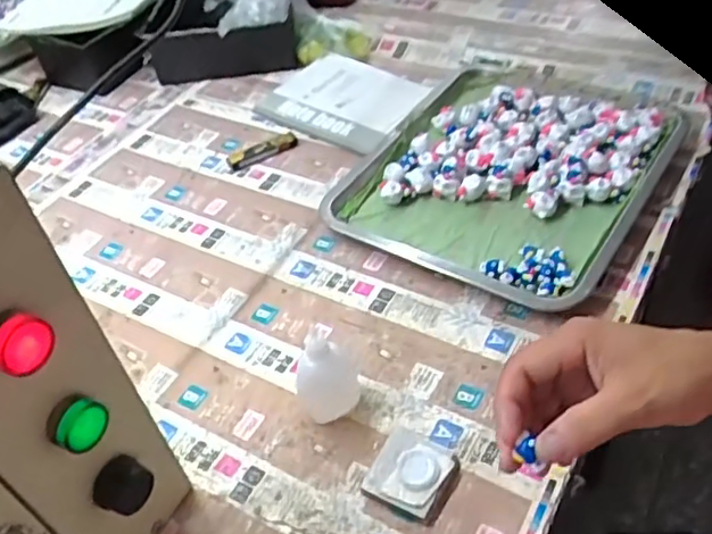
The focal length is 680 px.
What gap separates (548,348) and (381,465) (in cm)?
15.6

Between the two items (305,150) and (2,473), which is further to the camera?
(305,150)

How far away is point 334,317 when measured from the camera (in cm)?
57.9

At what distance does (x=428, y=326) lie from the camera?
0.557 metres

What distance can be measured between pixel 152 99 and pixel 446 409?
1.747ft

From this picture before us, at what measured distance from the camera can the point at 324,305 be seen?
0.587m

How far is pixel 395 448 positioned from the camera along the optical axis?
18.81 inches

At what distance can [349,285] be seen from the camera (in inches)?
23.57

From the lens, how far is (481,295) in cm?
56.2

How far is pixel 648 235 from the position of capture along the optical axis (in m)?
0.599

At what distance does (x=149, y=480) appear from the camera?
402 mm

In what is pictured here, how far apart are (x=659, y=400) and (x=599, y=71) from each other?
0.492m

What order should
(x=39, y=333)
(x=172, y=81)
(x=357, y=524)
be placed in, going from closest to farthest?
1. (x=39, y=333)
2. (x=357, y=524)
3. (x=172, y=81)

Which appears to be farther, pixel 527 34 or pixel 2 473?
pixel 527 34

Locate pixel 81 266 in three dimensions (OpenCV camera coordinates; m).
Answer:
(-0.265, -0.001, 0.660)

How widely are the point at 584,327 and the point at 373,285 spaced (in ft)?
0.778

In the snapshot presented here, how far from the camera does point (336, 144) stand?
71.8cm

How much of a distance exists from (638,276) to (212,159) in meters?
0.440

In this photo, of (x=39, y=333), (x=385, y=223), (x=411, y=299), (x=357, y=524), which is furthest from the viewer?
(x=385, y=223)

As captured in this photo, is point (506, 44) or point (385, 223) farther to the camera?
point (506, 44)

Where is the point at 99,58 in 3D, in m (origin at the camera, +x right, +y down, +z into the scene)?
(-0.294, -0.240, 0.786)

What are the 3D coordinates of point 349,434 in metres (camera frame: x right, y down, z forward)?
(-0.005, 0.123, 0.500)

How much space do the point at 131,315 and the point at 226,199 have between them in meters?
0.156
